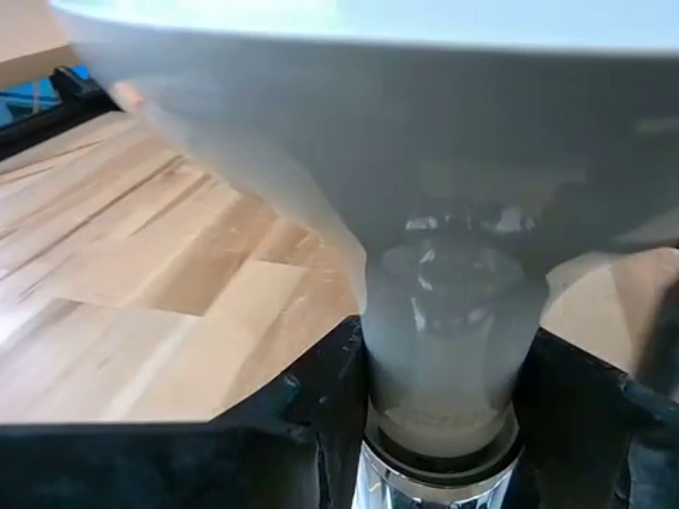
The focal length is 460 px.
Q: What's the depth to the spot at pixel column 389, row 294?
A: roughly 69 millimeters
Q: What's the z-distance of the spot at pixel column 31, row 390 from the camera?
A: roughly 210 millimeters
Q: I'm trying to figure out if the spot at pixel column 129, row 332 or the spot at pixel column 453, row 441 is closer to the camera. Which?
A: the spot at pixel column 453, row 441
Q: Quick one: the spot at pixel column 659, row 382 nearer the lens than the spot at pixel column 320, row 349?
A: no
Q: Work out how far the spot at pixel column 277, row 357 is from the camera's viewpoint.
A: roughly 218 millimeters
